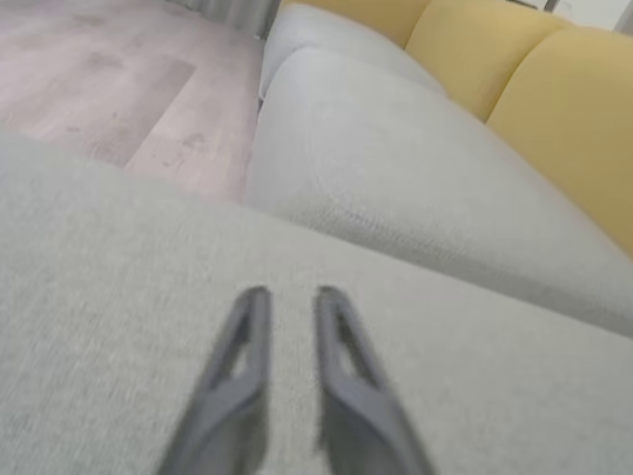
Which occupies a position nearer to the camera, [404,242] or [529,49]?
[404,242]

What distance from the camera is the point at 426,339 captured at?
33.7 centimetres

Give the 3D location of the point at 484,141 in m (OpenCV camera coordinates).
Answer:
(0.335, -0.191, 1.173)

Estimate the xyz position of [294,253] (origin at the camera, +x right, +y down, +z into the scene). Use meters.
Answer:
(-0.015, 0.011, 0.377)

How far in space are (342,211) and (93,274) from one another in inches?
15.34

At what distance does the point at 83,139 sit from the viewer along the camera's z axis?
1.296 m

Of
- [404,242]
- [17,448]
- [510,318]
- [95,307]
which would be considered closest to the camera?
[17,448]

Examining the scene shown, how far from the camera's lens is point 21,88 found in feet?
4.583

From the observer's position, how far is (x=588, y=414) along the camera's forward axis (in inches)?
13.01

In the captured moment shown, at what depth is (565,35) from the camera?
4.921 feet

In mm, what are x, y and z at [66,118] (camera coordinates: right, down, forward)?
(-597, -285, 1347)

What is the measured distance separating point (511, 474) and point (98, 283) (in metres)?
0.208

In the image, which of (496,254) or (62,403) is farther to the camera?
(496,254)

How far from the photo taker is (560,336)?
0.428 m

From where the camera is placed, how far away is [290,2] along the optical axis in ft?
9.062

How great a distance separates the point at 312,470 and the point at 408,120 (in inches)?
33.22

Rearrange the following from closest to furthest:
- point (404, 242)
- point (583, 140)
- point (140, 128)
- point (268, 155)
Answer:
1. point (404, 242)
2. point (268, 155)
3. point (583, 140)
4. point (140, 128)

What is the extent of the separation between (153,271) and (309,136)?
0.558m

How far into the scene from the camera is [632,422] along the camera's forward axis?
1.122ft

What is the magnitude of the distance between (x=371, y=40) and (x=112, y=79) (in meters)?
0.976

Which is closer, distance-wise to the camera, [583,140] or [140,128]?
[583,140]

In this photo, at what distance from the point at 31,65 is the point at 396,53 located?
49.92 inches

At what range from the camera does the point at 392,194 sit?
0.670 meters
